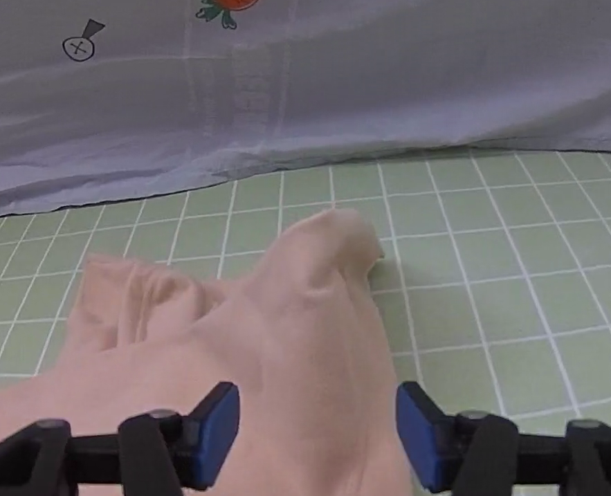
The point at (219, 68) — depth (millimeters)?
382 millimeters
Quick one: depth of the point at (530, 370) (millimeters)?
249 millimeters
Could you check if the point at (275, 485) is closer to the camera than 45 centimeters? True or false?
True
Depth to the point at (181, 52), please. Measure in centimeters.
37.2 centimeters
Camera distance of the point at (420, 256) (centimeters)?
32.6 centimeters
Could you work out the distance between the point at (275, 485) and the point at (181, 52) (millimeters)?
315 millimeters
